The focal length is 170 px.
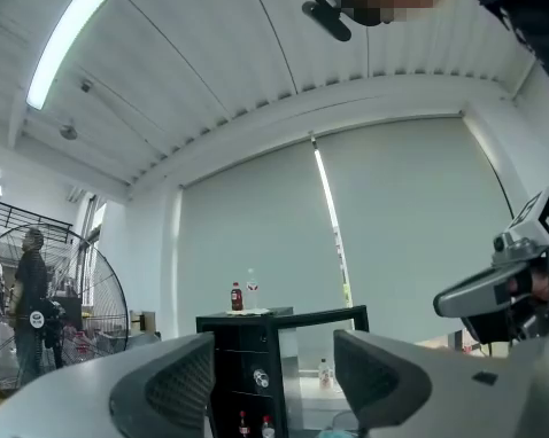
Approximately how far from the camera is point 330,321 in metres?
0.538

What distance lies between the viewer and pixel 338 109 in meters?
1.573

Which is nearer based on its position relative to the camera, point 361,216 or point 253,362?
point 253,362

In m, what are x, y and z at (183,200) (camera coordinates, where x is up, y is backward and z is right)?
(0.285, -2.232, -1.243)

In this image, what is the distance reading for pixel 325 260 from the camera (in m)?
1.299

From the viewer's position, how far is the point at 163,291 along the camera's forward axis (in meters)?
1.598

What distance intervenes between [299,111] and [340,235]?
1304 millimetres

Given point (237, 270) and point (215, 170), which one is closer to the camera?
point (237, 270)

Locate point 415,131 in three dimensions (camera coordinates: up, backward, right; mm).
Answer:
(928, -1385, 1377)

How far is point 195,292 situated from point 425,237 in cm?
220.1

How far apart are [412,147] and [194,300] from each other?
2676 mm

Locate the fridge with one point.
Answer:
(250, 350)

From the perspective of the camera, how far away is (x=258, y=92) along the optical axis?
162.8 cm

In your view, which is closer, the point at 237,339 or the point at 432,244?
the point at 237,339

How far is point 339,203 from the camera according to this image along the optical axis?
1.425 meters

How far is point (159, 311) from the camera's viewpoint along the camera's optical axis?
58.52 inches

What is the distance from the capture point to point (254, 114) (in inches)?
71.33

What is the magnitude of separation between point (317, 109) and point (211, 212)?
5.159ft
